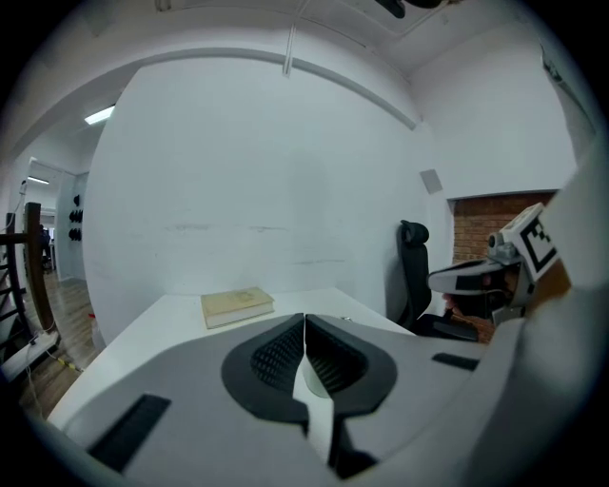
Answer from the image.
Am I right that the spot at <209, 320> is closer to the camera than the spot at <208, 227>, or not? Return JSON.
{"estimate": true}

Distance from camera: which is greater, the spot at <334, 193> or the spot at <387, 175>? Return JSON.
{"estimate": "spot at <387, 175>"}

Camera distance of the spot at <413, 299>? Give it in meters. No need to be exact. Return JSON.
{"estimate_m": 0.72}

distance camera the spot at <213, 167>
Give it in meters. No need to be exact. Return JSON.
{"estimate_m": 0.50}

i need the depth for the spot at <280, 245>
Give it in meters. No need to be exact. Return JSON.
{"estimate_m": 0.62}

